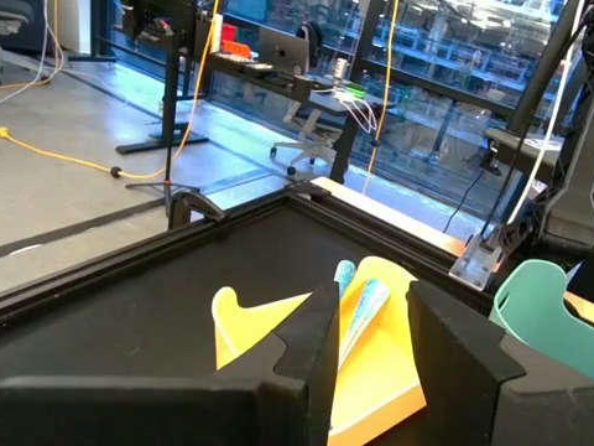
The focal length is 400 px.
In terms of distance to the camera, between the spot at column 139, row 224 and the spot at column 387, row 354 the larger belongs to the spot at column 139, row 224.
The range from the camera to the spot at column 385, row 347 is 0.40 meters.
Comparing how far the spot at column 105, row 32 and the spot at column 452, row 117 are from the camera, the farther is the spot at column 105, row 32.
